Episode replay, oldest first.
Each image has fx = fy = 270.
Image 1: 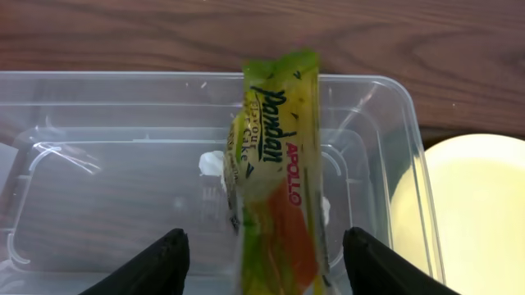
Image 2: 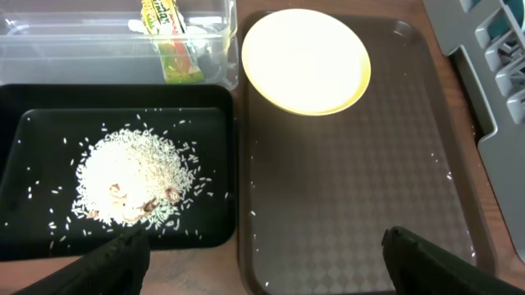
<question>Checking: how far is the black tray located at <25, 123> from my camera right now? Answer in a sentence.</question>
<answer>In camera coordinates, the black tray located at <25, 123> has a depth of 32.0 cm.</answer>
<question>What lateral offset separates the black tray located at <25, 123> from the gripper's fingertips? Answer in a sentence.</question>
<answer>Laterally, the black tray located at <25, 123> lies away from the gripper tips by 29.1 cm to the left.</answer>
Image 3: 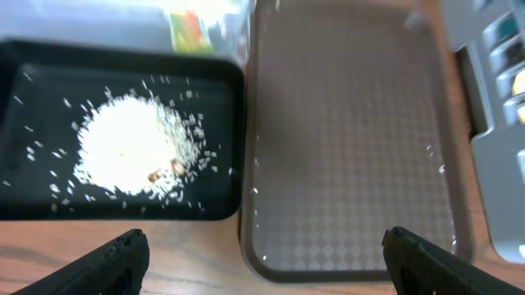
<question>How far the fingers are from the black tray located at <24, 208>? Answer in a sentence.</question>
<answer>From the end effector fingertips to the black tray located at <24, 208> it is 30.3 cm.</answer>
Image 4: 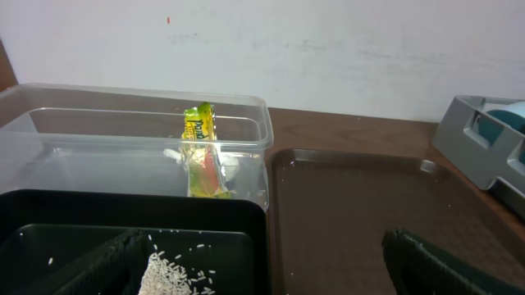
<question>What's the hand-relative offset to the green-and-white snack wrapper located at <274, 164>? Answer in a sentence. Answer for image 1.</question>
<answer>In gripper coordinates, the offset from the fingertips to the green-and-white snack wrapper located at <274, 164> is 0.6 cm to the right, 1.0 cm up and 3.9 cm forward.</answer>
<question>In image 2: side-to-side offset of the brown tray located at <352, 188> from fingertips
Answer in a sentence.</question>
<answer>Seen from the wrist camera, the brown tray located at <352, 188> is offset from the fingertips by 11.2 cm to the right.</answer>
